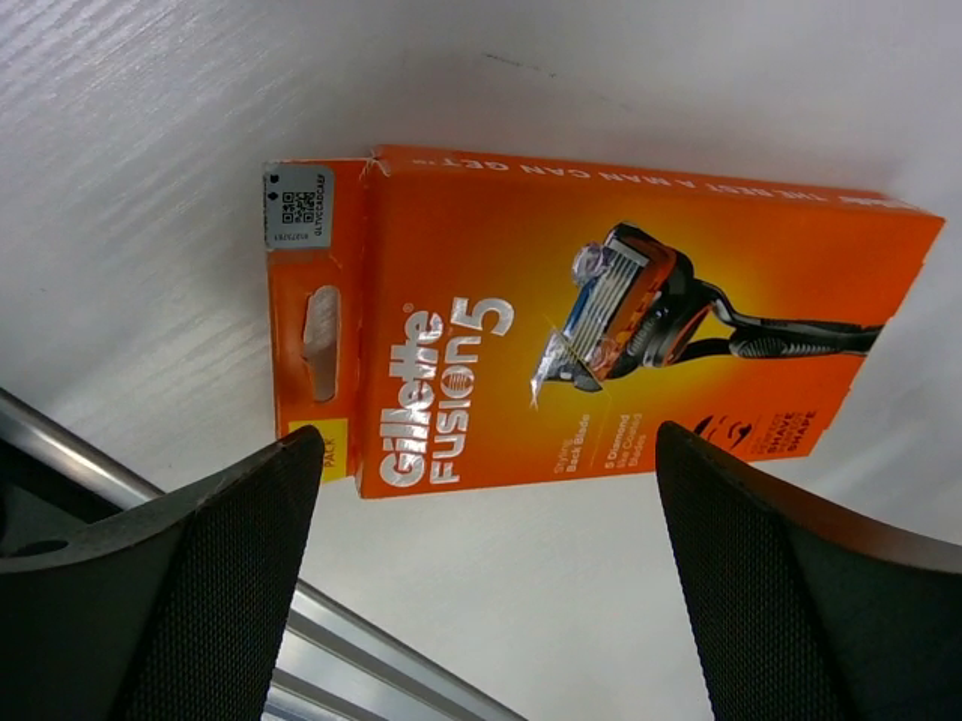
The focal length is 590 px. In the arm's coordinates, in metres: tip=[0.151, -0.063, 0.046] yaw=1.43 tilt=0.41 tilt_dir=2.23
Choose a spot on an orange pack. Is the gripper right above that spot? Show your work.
Orange pack: pixel (492, 319)
Going straight down, the gripper lands at: (461, 390)
Error right in the image ≈ 0.009 m
Error up in the image ≈ 0.021 m
Image right, in the arm's axes = (cos(yaw), sin(yaw)) = (cos(1.43), sin(1.43)) = (0.140, 0.990)
Image up, in the arm's axes = (-sin(yaw), cos(yaw)) = (-0.990, 0.140)
Move = error right × image right + error up × image up = 0.009 × (0.140, 0.990) + 0.021 × (-0.990, 0.140) = (-0.020, 0.012) m
New position = tip + move = (0.151, -0.063) + (-0.020, 0.012) = (0.131, -0.051) m
Distance to move = √((-0.020)² + 0.012²) = 0.023 m
Lined up (within 0.02 m)? 0.023 ≥ 0.02, so no
